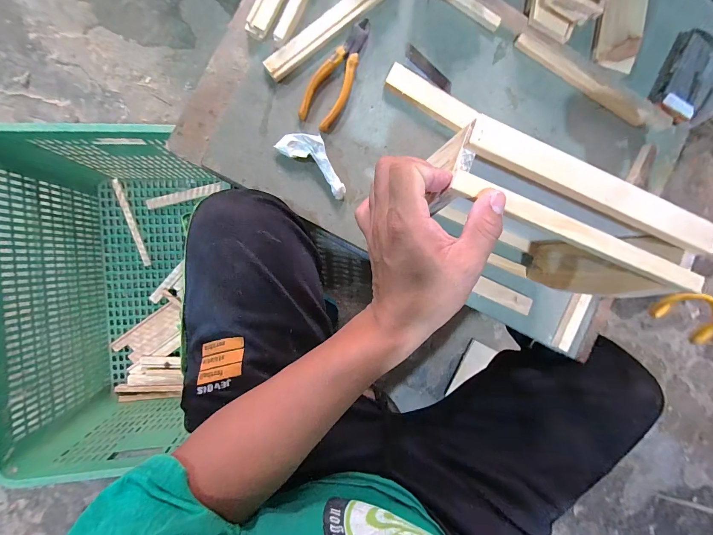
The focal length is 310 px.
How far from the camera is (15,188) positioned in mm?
569

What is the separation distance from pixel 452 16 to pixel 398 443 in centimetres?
58.5

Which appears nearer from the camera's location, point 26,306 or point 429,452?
point 429,452

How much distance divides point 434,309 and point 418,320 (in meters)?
0.014

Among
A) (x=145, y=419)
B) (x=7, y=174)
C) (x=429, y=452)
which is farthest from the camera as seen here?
(x=145, y=419)

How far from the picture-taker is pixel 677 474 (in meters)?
1.064

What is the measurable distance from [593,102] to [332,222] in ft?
1.405

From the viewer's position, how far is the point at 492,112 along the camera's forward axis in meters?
0.456

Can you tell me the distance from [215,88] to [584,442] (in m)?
0.686

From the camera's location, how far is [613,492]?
1026 mm

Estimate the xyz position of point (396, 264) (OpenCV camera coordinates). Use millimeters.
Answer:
(29, -2, 224)

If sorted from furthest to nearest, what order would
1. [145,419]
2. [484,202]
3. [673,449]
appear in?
[673,449]
[145,419]
[484,202]

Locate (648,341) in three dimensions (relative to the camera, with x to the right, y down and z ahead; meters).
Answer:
(0.972, 0.248, 1.041)

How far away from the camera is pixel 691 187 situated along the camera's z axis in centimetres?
104.8

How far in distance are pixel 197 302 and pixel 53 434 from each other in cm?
62.4

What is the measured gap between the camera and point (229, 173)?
401 mm

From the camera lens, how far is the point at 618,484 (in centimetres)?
102.9

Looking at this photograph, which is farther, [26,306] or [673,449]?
[673,449]

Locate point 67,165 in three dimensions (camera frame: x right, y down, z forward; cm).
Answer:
(-64.0, -22.5, 69.2)

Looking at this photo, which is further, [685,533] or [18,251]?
[685,533]

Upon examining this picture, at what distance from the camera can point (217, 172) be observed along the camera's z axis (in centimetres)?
39.8

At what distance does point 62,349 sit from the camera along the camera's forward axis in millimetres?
669

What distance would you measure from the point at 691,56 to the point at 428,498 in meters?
0.749
